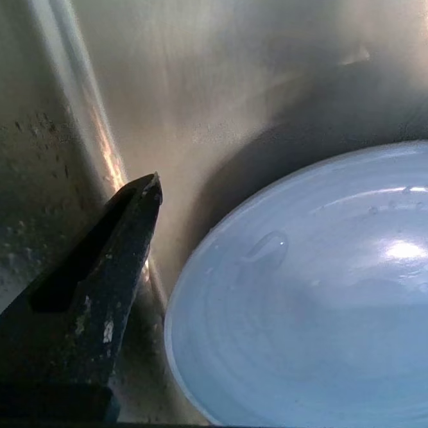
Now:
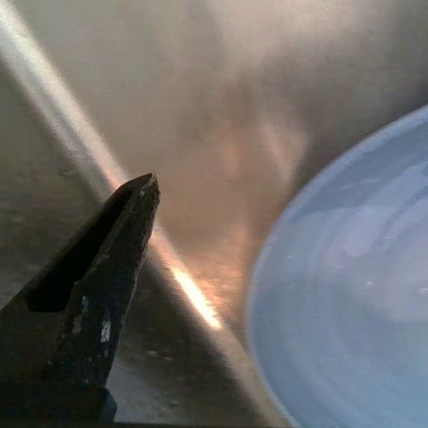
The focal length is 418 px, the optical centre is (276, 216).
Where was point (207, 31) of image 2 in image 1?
[240, 52]
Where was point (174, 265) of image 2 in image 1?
hidden
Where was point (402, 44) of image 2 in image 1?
[374, 102]
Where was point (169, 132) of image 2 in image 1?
[173, 120]
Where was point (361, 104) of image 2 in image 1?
[336, 135]
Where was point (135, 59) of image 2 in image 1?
[167, 54]
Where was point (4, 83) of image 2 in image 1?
[26, 36]
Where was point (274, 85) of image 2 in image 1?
[279, 106]
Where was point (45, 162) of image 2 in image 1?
[43, 120]
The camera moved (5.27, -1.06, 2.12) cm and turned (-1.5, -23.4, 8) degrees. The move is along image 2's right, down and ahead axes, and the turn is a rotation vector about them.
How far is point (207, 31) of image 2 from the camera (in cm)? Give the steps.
In image 1: (240, 52)
Lens distortion: small
Corrected for the turn = (240, 52) rotated by (1.5, 23.4, -8) degrees = (390, 27)
Parallax in x = 390 − 207 = 183 px
Pixels from centre = 390 − 276 = 114 px
Depth = (focal length × move right − pixels from centre × move ahead) ÷ parallax = (418 × 5.27 − 114 × 2.12) ÷ 183 = (2202.86 − 241.68) ÷ 183 = 1961.18 ÷ 183 = 10.7 cm
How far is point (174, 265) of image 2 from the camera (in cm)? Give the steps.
In image 1: hidden, so can't triangulate
Estimated depth ≈ 15.6 cm
